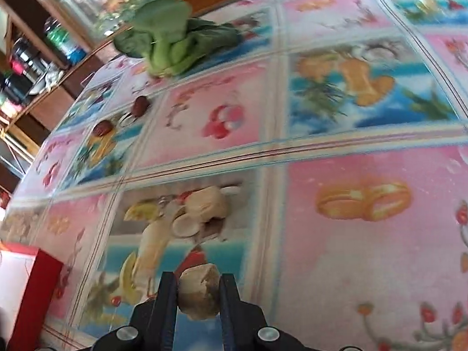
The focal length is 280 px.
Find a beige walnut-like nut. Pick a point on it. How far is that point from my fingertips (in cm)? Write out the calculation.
Where the fingertips would meet: pixel (199, 285), depth: about 12.9 cm
Beige walnut-like nut: pixel (198, 292), depth: about 11.3 cm
Ahead = object depth - fingertip depth = 11.3 - 12.9 = -1.6 cm
Right of the fingertips: about -0.1 cm
Down from the fingertips: about -0.1 cm
Straight-line distance = sqrt(ahead^2 + right^2 + down^2) = sqrt((-1.6)^2 + (-0.1)^2 + (-0.1)^2) = 1.6 cm
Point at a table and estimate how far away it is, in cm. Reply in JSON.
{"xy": [381, 264], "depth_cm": 10.8}
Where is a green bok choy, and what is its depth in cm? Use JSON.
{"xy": [171, 37], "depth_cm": 28.8}
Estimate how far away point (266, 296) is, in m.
0.132
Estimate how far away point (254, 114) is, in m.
0.210
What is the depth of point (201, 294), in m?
0.112
